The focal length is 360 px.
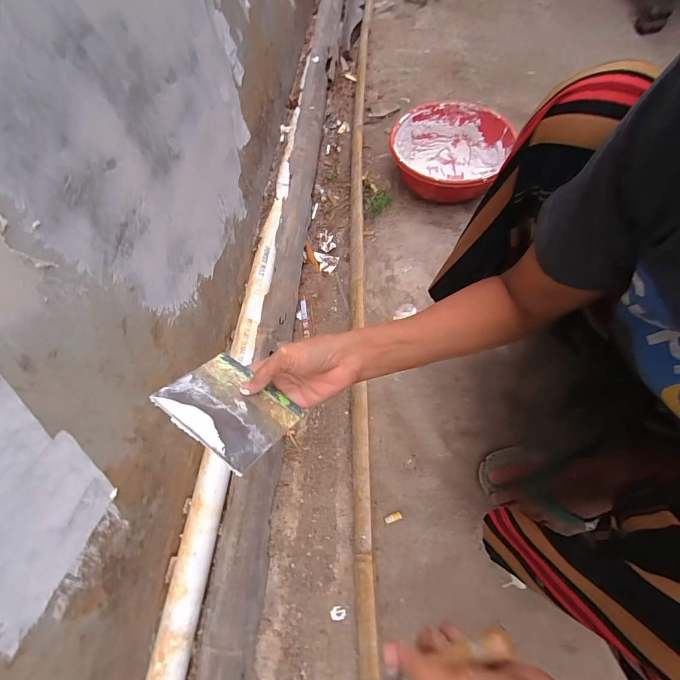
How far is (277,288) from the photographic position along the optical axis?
2.249 ft

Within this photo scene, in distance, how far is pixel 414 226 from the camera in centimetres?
79.0

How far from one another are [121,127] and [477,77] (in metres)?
1.038

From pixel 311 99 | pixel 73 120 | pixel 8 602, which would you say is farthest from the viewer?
pixel 311 99

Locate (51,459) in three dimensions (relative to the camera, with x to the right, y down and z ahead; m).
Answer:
(-0.259, 0.107, 0.323)

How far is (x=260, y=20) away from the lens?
2.485ft

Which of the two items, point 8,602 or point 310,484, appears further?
point 310,484

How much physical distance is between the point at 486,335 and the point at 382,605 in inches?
16.08

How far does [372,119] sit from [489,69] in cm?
39.6

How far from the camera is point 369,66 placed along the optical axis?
1.101 meters

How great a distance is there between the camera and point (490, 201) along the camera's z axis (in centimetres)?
40.5

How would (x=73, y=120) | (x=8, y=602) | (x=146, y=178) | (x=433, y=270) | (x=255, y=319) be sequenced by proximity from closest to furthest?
(x=8, y=602) < (x=73, y=120) < (x=146, y=178) < (x=255, y=319) < (x=433, y=270)

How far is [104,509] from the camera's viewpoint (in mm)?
387

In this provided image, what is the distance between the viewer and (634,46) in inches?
40.71

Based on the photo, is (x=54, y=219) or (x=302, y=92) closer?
(x=54, y=219)

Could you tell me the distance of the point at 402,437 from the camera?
59.9cm

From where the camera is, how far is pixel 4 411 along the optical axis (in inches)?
11.25

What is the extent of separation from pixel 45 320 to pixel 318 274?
19.83 inches

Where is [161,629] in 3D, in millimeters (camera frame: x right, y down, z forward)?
(-232, 376, 468)

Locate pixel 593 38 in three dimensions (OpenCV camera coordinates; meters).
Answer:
(0.737, -0.877, 1.049)

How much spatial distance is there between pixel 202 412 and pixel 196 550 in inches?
11.62

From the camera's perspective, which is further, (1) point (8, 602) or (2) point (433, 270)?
(2) point (433, 270)

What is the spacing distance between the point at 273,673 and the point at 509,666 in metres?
0.365
